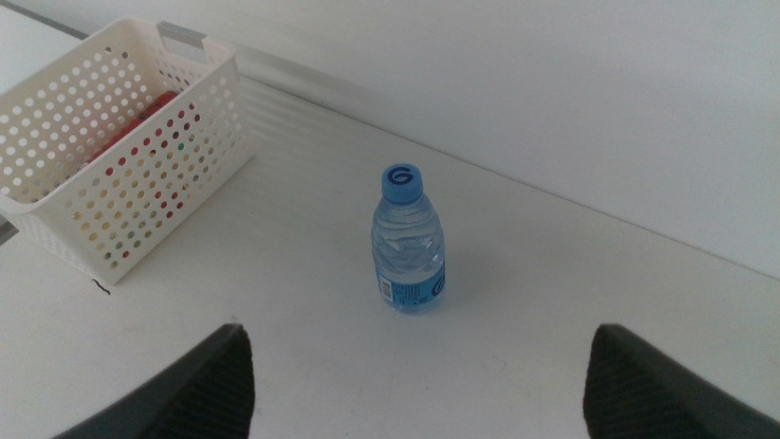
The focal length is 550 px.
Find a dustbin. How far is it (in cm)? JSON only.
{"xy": [122, 146], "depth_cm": 49.2}
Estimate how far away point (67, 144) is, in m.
0.64
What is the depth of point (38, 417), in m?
0.48
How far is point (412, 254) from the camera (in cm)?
45.1
